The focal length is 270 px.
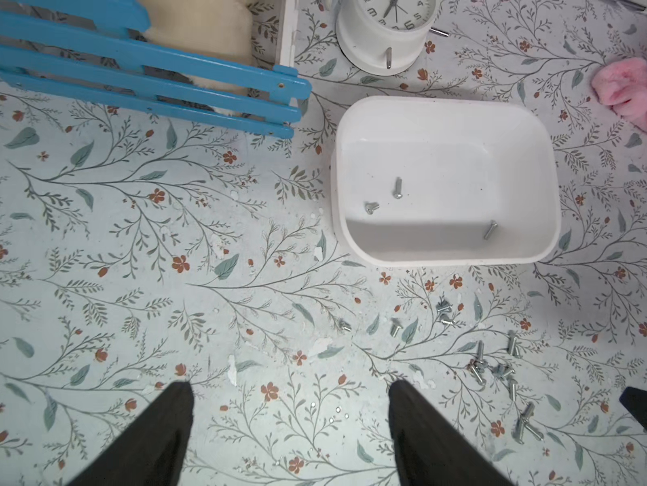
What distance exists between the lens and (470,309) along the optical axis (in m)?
0.355

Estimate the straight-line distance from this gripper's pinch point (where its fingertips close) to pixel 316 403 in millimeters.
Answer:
240

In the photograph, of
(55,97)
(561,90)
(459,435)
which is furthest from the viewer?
(561,90)

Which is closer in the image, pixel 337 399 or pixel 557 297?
pixel 337 399

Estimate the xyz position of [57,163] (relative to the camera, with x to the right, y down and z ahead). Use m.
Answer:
(-0.288, -0.081, 0.266)

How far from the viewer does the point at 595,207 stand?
16.00 inches

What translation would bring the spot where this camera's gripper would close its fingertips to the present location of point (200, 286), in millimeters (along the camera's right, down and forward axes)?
(-127, -5, 194)

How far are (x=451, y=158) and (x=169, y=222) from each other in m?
0.349

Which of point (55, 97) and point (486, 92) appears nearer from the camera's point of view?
point (55, 97)

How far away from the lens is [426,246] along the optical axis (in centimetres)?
34.8

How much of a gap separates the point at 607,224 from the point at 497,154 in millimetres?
182

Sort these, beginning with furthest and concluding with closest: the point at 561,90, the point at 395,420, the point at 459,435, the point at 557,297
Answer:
the point at 561,90 > the point at 557,297 > the point at 395,420 > the point at 459,435

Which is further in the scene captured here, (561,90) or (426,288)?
(561,90)

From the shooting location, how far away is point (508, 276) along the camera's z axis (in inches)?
14.61

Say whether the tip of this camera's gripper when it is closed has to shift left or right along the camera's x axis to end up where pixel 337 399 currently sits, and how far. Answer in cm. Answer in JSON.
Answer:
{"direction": "right", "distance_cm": 2.4}

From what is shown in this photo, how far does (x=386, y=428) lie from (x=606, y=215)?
39.8 centimetres

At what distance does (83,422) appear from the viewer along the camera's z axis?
25.2 centimetres

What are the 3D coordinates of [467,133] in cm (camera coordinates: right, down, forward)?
(17.3, -12.5, 35.1)

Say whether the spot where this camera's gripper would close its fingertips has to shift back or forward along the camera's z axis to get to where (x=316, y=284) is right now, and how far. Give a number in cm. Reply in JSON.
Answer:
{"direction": "forward", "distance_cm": 22.2}

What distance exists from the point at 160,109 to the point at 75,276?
0.620 ft

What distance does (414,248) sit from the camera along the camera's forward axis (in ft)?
1.131

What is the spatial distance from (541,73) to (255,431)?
568 mm

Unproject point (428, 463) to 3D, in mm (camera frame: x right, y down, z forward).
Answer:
(25, 51, 70)

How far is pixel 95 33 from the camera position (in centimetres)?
18.8

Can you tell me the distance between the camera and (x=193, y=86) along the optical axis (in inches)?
9.71

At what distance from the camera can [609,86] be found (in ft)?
1.343

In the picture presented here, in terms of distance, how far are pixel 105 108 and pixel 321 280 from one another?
306 millimetres
